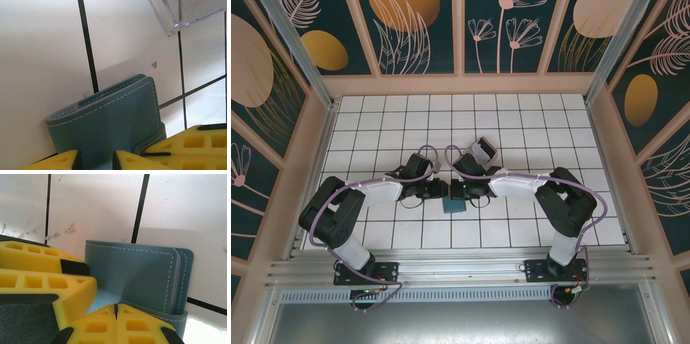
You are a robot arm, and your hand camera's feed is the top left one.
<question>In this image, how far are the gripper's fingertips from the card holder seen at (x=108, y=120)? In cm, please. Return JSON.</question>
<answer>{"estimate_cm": 2.1}</answer>
